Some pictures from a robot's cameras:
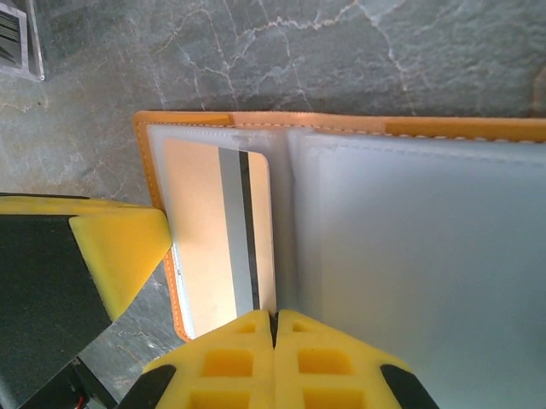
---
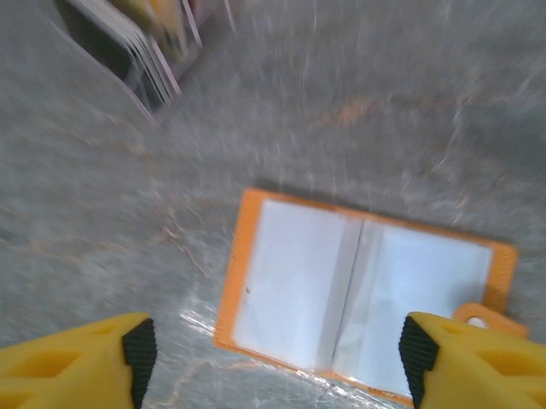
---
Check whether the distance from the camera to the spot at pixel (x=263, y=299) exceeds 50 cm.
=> no
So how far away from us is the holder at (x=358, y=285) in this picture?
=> The holder at (x=358, y=285) is at a depth of 19.5 cm.
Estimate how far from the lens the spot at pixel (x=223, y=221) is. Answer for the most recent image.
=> From the look of it, the spot at pixel (x=223, y=221) is 23.0 cm from the camera.
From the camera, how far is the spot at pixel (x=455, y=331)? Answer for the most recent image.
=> The distance from the camera to the spot at pixel (x=455, y=331) comes out to 7.7 cm.
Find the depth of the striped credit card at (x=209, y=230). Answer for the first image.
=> Along the camera's viewing axis, the striped credit card at (x=209, y=230) is 11.2 cm out.
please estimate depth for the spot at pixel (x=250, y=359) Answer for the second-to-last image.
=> Looking through the camera, the spot at pixel (x=250, y=359) is about 6.7 cm away.
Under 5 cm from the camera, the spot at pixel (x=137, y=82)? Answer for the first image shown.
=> no
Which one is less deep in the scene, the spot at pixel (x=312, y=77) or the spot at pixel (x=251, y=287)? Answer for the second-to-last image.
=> Between the spot at pixel (x=251, y=287) and the spot at pixel (x=312, y=77), the nearer to the camera turns out to be the spot at pixel (x=312, y=77).
